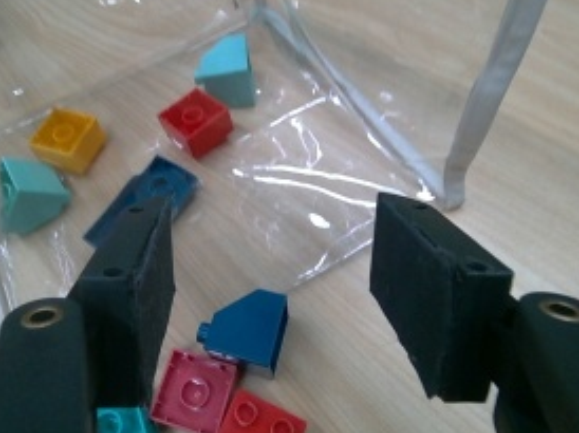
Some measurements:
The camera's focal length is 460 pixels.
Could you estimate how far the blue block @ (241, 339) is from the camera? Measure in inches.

7.6

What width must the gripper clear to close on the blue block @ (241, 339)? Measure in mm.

30

